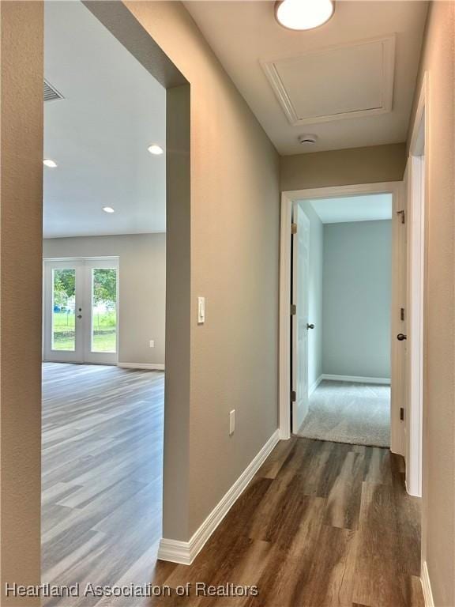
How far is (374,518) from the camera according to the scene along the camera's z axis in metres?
2.13

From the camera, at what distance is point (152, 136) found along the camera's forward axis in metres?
3.15

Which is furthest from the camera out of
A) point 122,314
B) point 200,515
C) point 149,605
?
point 122,314

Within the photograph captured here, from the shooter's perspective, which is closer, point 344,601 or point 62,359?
point 344,601

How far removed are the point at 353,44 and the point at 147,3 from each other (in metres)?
1.06

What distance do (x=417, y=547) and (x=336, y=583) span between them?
51 cm

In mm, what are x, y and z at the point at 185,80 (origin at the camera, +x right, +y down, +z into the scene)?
(-183, -965, 1718)

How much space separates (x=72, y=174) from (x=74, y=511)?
3.23 meters

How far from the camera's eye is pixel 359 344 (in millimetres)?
6270

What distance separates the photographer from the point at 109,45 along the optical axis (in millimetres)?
1978

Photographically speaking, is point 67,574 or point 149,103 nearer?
point 67,574

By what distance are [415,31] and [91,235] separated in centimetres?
663

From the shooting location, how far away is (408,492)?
95.0 inches

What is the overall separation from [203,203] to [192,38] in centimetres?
72

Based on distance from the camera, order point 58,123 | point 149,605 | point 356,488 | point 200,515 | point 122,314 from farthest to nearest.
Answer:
point 122,314, point 58,123, point 356,488, point 200,515, point 149,605

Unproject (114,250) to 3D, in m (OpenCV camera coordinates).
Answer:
(-2.09, -0.97, 7.36)

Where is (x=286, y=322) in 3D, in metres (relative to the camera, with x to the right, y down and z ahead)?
(0.50, 0.16, 3.40)

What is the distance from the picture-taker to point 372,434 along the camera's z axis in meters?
3.55

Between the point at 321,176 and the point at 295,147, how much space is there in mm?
330

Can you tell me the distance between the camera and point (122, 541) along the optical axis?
75.4 inches

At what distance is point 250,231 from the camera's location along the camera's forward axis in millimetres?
2643

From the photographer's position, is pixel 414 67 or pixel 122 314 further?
pixel 122 314

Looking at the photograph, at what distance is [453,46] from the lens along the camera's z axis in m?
1.09
